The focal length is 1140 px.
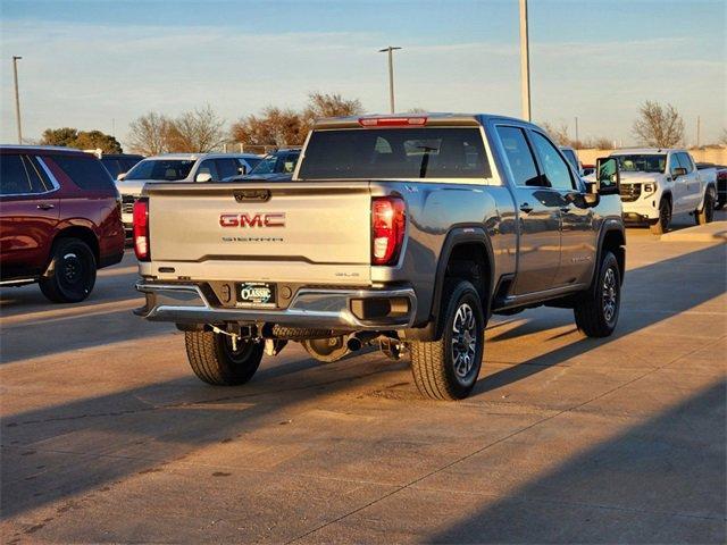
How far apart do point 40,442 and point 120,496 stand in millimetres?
1434

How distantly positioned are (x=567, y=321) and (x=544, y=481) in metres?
6.23

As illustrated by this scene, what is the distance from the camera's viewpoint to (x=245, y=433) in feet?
23.4

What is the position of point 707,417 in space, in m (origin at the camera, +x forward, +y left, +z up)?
(7.37, -2.22, -0.94)

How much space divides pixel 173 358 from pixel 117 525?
466 cm

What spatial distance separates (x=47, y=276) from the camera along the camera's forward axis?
46.5 feet

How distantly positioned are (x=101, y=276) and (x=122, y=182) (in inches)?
279

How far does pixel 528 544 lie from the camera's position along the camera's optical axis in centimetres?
497

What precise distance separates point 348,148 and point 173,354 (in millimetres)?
2487

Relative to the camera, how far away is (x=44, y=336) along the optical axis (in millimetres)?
11500

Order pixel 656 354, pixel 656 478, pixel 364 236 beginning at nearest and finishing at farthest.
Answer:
pixel 656 478 < pixel 364 236 < pixel 656 354

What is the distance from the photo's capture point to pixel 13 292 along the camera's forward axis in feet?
53.1

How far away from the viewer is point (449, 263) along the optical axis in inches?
313

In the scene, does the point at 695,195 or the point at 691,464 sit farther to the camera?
the point at 695,195

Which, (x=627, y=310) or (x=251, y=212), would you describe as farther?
(x=627, y=310)

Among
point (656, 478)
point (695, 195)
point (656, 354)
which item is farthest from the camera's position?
point (695, 195)

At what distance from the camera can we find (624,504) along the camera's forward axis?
5.51 meters

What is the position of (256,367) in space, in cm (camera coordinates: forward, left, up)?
(892, 84, -74)

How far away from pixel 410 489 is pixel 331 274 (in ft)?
5.93

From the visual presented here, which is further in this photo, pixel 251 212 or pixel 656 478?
pixel 251 212

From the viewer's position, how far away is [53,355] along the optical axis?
10.2 m

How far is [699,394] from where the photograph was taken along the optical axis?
8.08 metres

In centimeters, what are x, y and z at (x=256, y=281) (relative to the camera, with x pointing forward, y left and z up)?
(744, 70, -6)
